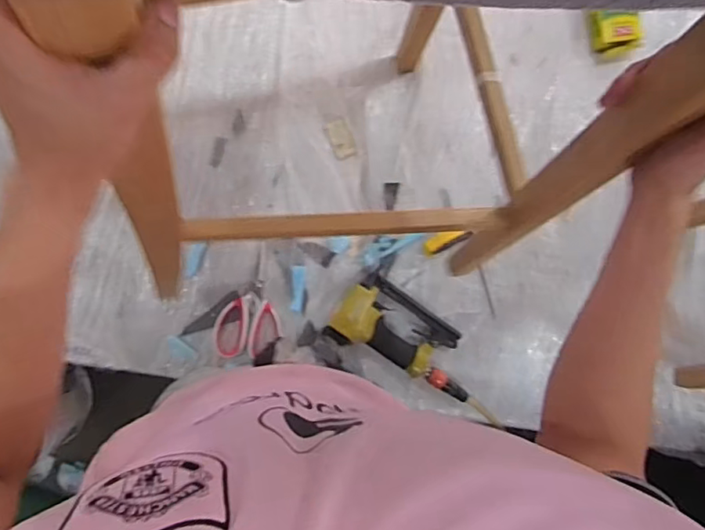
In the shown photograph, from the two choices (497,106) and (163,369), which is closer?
(497,106)

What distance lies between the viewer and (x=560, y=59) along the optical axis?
3.207 ft

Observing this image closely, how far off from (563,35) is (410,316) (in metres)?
0.559

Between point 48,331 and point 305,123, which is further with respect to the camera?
point 305,123

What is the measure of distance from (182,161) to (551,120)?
626 mm

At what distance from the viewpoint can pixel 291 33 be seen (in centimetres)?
89.0

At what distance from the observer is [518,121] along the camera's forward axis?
973 mm

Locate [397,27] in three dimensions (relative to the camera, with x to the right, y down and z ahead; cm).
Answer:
(7.3, -38.2, 90.2)

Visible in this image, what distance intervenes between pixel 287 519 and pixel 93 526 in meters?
0.080

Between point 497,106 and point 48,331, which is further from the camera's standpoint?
point 497,106

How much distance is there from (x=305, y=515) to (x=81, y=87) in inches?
8.58

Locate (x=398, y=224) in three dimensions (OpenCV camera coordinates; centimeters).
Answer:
(4.8, -4.3, 59.2)

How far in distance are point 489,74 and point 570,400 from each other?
1.284 ft

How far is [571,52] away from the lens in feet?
3.207

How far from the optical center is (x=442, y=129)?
3.067 feet

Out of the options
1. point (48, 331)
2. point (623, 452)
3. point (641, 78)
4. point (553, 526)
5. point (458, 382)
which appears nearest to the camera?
point (553, 526)

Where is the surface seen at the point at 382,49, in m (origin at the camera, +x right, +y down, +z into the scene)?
(0.049, -0.351, 0.911)

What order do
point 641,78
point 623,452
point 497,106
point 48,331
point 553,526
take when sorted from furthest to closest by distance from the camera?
point 497,106
point 623,452
point 641,78
point 48,331
point 553,526

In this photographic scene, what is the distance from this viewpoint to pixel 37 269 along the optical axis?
1.037 ft

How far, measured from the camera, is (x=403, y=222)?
59.2 cm

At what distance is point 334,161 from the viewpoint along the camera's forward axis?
0.892 metres

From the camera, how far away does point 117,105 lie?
26.8cm

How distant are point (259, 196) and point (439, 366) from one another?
1.315 ft
